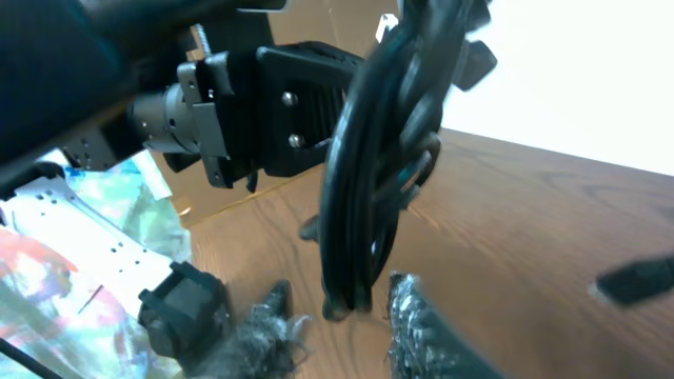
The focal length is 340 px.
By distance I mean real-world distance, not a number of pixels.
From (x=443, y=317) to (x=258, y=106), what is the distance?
0.392 m

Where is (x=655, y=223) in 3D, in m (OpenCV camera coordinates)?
(0.454, 0.051, 0.478)

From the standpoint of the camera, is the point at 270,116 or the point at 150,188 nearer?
the point at 270,116

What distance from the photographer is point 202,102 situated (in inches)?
6.24

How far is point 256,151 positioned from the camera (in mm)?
181

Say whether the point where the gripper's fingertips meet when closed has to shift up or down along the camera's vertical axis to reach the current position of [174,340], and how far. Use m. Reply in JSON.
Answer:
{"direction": "down", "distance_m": 0.134}

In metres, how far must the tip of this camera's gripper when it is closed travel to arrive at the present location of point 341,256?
0.019

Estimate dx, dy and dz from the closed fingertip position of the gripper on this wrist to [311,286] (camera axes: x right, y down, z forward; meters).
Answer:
(-0.039, 0.134, 0.487)

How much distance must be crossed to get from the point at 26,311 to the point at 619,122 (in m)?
1.391

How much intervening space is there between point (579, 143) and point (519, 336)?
1.551 feet

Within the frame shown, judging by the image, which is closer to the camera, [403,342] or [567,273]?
[403,342]

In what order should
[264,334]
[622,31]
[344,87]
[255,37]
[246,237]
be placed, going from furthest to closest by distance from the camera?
[246,237]
[622,31]
[255,37]
[344,87]
[264,334]

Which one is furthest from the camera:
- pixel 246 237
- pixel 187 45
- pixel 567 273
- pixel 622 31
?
pixel 246 237

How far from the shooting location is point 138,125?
0.766 feet

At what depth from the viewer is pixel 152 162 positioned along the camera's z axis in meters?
0.904

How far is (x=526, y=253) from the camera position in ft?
1.651

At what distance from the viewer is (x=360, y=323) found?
18.91 inches

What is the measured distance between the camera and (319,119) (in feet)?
0.567

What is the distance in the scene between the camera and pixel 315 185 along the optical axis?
96.0 cm

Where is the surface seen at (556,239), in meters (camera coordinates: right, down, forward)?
(0.333, 0.078, 0.508)

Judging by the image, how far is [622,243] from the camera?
0.464 meters

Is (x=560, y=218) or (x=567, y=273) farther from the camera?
(x=560, y=218)

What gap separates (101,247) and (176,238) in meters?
0.642

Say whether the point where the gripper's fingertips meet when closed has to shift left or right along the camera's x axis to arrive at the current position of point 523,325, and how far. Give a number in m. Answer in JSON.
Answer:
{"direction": "right", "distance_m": 0.226}

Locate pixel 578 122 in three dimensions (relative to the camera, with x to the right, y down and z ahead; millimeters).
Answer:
(478, -127, 662)

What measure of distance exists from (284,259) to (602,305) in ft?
1.650

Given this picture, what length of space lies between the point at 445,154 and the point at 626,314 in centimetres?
55.3
